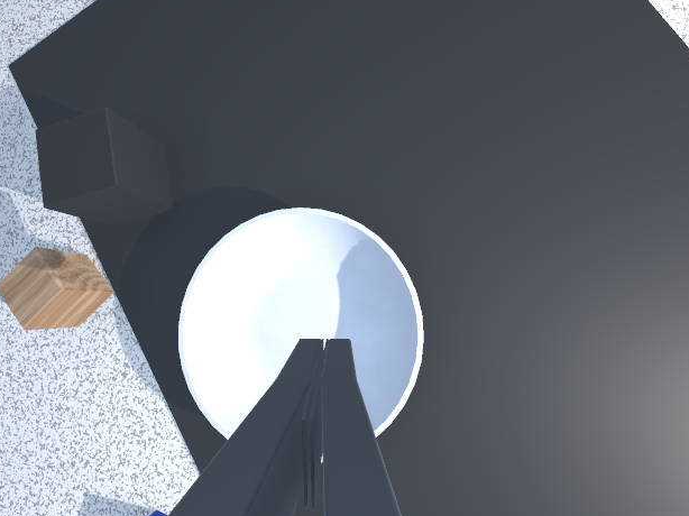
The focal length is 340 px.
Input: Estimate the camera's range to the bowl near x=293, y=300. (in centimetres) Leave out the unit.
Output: 22
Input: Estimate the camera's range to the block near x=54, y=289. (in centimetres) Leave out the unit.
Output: 21
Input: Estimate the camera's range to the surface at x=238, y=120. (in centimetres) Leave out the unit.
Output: 25
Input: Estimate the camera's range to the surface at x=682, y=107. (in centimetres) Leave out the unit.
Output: 20
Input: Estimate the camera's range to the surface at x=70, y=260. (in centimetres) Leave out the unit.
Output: 24
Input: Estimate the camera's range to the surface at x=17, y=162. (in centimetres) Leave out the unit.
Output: 28
